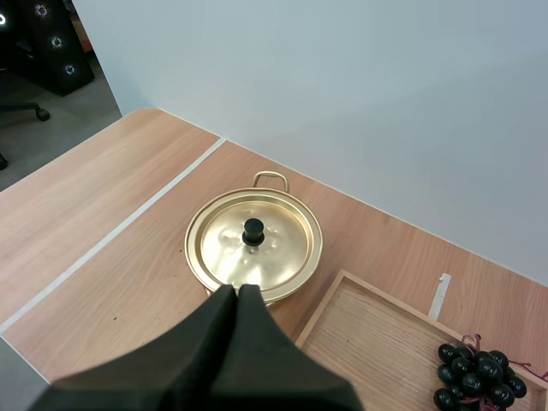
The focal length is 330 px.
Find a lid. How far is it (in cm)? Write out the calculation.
Location: (255, 235)
Edges: (198, 279), (310, 211)
Apparent span = sqrt((310 - 198)**2 + (279 - 211)**2) = 131 px
True span ~ 16.6 cm
Distance from the camera = focal length * true span / apparent span = 330 * 16.6 / 131 = 41.8 cm
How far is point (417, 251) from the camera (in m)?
0.50
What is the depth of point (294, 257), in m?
0.40
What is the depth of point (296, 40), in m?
0.43
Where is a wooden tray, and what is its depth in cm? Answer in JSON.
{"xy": [362, 333], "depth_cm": 40.7}
